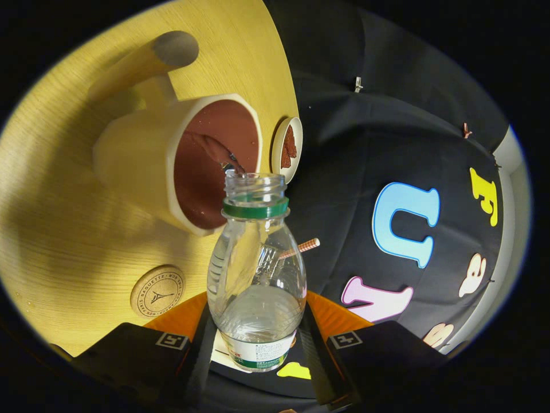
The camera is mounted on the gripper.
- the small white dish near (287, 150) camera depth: 483 millimeters.
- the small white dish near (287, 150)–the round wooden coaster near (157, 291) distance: 461 millimeters.
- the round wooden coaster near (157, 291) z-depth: 188 millimeters.
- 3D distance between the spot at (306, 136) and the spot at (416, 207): 573 millimeters.
